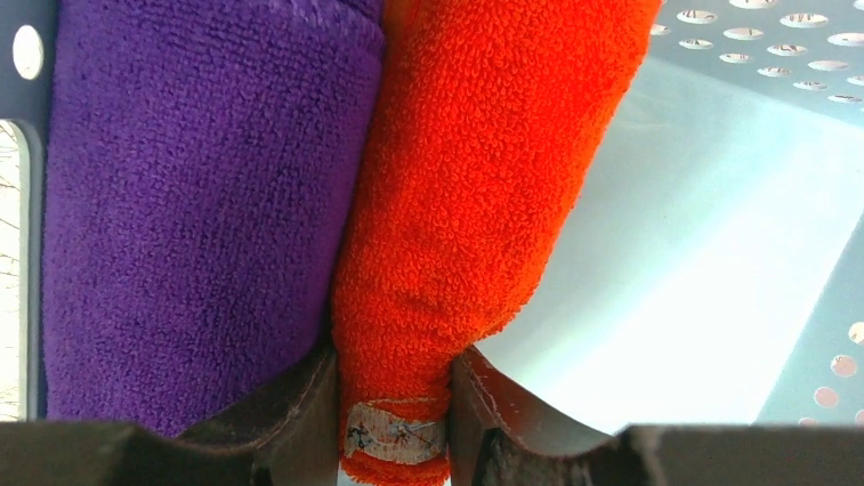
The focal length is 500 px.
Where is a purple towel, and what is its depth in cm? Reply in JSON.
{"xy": [216, 90], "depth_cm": 10.3}
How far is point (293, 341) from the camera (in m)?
0.125
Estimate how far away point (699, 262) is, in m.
0.190
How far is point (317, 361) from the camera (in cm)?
11.3
